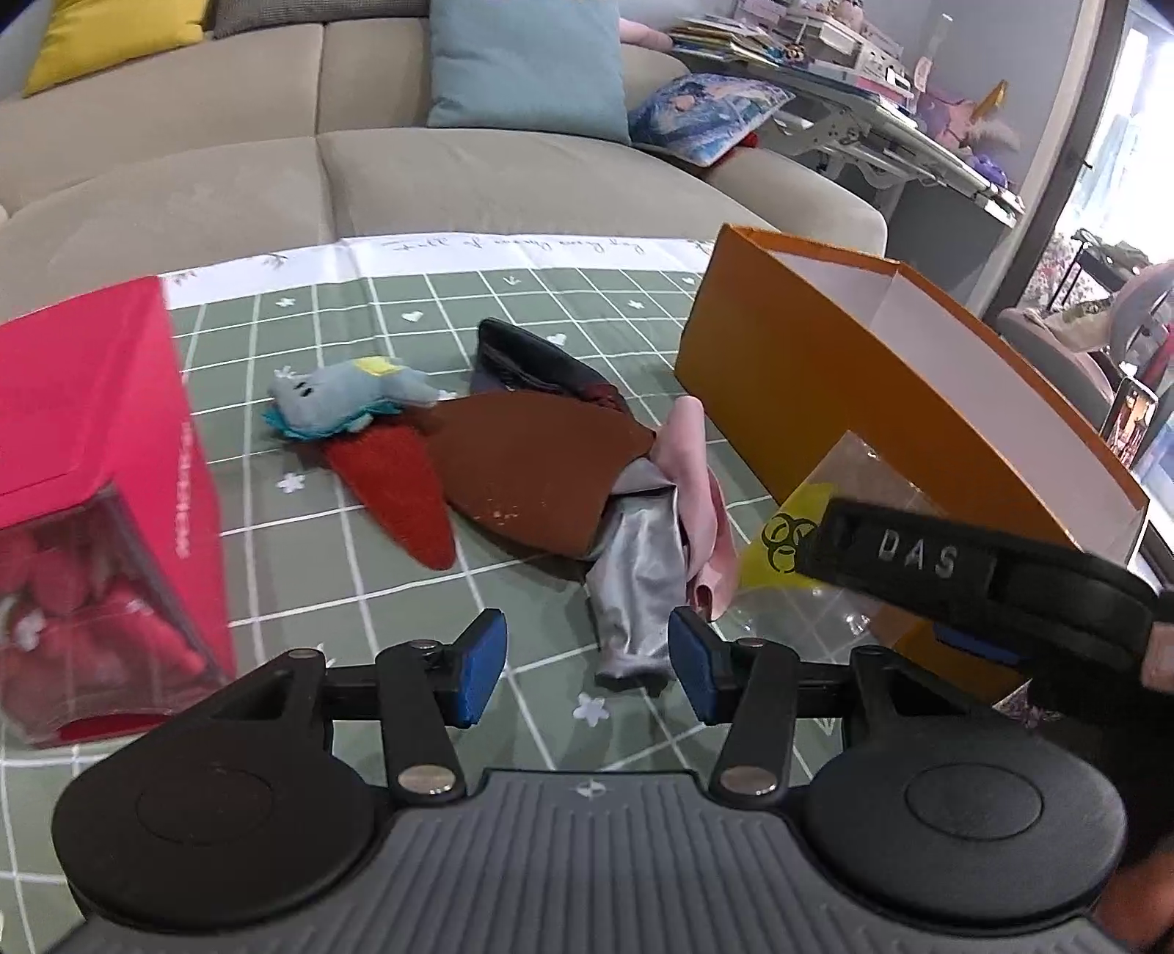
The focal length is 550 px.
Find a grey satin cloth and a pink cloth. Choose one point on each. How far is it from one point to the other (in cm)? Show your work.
Grey satin cloth: at (637, 574), depth ≈ 21.2 cm
Pink cloth: at (679, 452), depth ≈ 22.7 cm
Offset in the image plane ≈ 5.2 cm
Depth offset = 22.7 − 21.2 = 1.5 cm
Distance = √(offset in the image plane² + depth offset²) = √(5.2² + 1.5²) = 5.4 cm
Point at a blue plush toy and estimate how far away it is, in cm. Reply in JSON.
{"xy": [336, 398], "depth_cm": 24.4}
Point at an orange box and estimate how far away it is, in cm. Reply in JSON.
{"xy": [805, 343], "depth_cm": 26.2}
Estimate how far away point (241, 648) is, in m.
0.181
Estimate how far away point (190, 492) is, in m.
0.166
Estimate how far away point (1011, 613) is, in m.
0.084
